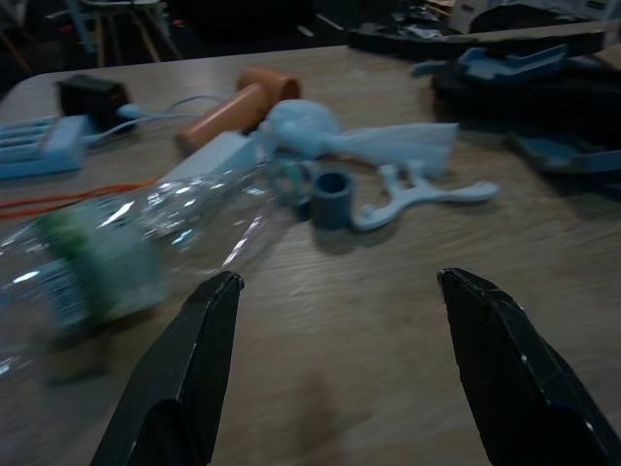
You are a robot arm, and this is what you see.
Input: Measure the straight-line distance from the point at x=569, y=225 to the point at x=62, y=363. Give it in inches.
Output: That's roughly 12.2 in.
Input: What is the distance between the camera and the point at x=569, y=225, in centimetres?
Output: 26.0 cm from the camera.
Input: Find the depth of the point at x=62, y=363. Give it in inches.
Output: Somewhere near 8.0 in.
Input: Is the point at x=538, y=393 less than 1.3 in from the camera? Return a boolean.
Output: False
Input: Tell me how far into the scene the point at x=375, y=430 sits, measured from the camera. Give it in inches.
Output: Around 6.9 in.
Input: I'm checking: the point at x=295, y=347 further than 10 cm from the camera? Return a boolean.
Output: True
